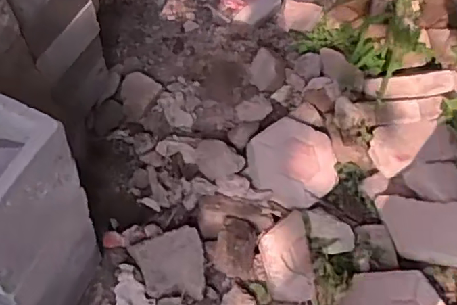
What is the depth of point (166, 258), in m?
1.102
